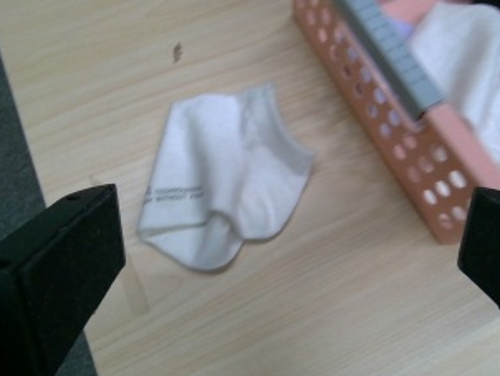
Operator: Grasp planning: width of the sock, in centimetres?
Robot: Something like 9 cm.
